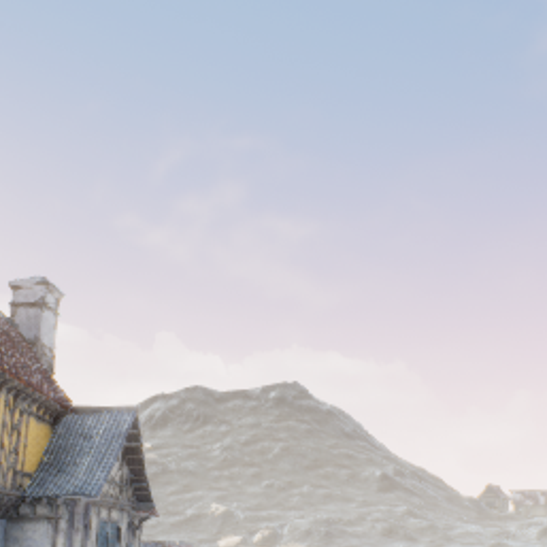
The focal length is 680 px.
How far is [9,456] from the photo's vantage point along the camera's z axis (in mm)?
17389

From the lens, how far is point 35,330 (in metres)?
23.2

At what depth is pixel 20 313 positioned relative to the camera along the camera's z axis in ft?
77.1

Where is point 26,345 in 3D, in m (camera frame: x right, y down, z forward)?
(-8.37, 2.57, 22.31)

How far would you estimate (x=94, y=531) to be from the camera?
61.4 ft

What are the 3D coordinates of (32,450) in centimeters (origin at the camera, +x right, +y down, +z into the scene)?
(-711, 527, 1901)

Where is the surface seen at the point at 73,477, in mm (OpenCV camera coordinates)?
(-5842, 5999, 18708)

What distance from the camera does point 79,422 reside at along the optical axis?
68.4 feet

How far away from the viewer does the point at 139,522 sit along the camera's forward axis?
2547 cm

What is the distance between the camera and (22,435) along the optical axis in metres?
18.4

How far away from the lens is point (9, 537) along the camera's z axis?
1801cm

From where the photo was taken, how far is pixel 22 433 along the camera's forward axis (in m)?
18.4
